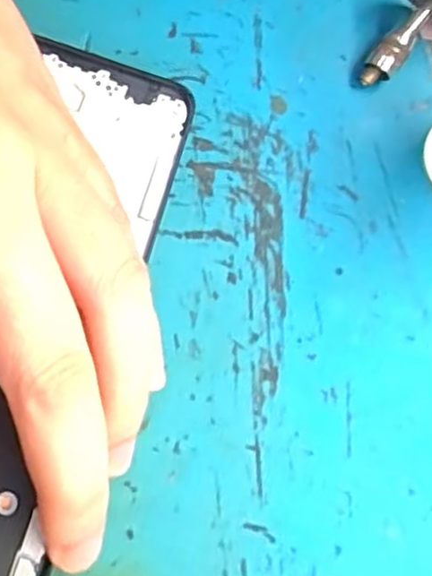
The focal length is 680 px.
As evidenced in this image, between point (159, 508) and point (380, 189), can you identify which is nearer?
point (159, 508)

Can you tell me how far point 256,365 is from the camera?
19.5 cm

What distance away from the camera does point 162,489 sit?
0.611 feet

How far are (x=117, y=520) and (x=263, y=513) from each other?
3.6 cm

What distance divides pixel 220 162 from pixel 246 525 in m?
0.10

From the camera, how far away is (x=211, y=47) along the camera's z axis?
0.21 metres

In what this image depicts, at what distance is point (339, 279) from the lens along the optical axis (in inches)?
7.98

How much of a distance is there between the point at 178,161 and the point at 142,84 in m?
0.03

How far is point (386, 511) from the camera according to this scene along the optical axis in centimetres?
19.3

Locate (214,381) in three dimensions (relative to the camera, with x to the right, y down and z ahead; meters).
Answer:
(-0.001, 0.023, 0.192)

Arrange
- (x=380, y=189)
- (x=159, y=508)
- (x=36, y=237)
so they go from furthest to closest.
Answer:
(x=380, y=189) → (x=159, y=508) → (x=36, y=237)

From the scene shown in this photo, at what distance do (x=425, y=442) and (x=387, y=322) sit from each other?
31 mm

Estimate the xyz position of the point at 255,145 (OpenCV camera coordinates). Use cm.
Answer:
(1.2, -4.3, 20.6)

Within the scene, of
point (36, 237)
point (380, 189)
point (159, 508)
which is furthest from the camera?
point (380, 189)

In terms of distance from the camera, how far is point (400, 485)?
7.67 inches

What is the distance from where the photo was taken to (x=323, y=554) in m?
0.19

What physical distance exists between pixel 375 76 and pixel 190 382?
10.7 centimetres

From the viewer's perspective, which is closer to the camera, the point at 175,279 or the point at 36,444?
the point at 36,444

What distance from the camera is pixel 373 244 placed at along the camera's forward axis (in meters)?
0.20

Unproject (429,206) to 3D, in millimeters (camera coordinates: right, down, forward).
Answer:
(61, -25, 210)

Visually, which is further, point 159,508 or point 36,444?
point 159,508

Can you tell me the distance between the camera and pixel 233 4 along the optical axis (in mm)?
213
